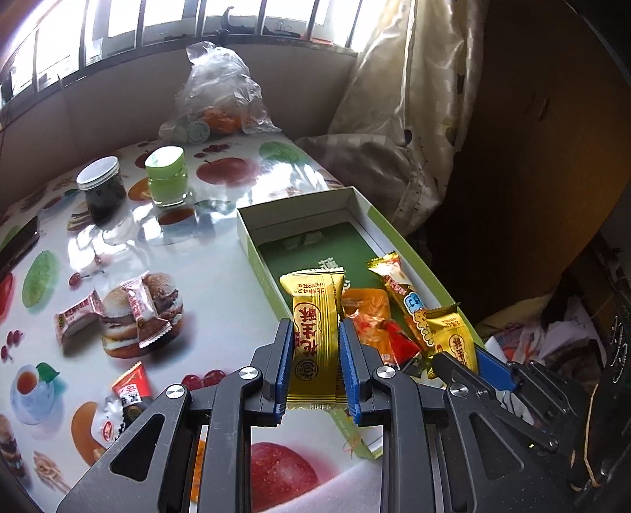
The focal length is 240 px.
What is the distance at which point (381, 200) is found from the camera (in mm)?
591

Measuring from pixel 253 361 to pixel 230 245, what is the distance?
0.182 metres

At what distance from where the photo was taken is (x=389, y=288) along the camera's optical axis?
226 millimetres

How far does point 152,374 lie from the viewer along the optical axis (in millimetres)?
149

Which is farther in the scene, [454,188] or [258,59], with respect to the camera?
[454,188]

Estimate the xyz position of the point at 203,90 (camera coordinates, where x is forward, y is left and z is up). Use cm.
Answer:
(31.0, 19.3, 30.6)

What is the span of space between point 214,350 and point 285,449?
96 millimetres

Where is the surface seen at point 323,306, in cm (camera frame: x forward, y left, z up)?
(12.4, -0.5, -2.1)

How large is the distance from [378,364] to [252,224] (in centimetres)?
20.3

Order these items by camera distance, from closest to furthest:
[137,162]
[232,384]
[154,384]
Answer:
[232,384], [154,384], [137,162]

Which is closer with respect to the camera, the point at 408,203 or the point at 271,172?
the point at 271,172

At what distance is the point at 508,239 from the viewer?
2.089 feet

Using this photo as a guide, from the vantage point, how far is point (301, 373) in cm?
10.9

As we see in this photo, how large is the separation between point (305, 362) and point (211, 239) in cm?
18.9

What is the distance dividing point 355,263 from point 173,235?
20.6 centimetres

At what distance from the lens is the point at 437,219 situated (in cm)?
81.3

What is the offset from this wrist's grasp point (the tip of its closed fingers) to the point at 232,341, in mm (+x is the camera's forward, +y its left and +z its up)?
(54, 66, -28)

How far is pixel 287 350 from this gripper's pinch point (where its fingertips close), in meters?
0.037

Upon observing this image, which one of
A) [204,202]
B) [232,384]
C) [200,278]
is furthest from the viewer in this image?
[204,202]

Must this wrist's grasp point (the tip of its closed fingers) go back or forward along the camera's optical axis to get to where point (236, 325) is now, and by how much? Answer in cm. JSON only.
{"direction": "forward", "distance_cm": 6.3}

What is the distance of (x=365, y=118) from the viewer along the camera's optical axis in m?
0.600

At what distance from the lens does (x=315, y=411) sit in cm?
16.2

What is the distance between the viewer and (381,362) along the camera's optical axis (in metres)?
0.086

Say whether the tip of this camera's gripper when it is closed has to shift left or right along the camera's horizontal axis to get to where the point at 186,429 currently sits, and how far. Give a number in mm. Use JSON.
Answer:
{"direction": "left", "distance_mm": 39}

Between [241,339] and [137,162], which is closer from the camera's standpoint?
[241,339]

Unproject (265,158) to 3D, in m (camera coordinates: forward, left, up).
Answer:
(0.373, 0.081, 0.179)

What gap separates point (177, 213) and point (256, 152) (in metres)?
0.189
